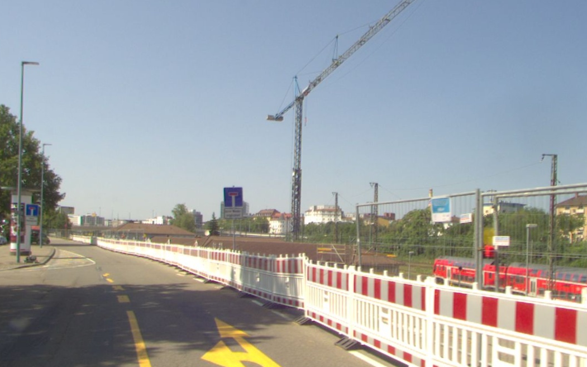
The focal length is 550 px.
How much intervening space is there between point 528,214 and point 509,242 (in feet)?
1.24

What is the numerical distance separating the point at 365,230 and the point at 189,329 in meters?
3.30

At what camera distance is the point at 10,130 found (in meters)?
71.2

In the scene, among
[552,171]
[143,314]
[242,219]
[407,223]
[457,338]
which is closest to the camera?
[407,223]

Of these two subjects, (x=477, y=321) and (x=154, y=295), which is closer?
(x=477, y=321)

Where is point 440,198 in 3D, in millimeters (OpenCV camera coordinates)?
(1784, 175, 6645)

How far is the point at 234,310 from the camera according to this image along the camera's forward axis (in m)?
11.1

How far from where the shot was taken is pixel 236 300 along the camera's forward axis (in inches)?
508

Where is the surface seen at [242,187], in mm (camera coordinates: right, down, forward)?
(-1591, 143, 17250)

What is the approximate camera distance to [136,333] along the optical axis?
28.0ft

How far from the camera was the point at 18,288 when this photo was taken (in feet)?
49.2

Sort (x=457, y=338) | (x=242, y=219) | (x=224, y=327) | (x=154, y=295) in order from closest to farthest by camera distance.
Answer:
(x=457, y=338), (x=224, y=327), (x=154, y=295), (x=242, y=219)

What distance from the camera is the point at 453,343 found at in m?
8.06

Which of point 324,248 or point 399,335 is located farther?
point 324,248

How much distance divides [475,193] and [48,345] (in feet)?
19.9

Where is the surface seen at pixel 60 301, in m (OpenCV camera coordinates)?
(-5.32, 2.59, 12.33)

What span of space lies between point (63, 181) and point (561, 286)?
66.1 metres

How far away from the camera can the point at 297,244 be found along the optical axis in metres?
76.8

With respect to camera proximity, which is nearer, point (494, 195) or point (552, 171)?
point (494, 195)

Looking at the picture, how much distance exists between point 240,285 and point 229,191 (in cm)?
396

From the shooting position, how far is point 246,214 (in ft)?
56.4

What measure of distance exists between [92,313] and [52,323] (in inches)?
45.2

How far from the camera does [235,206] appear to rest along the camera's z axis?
17170 millimetres
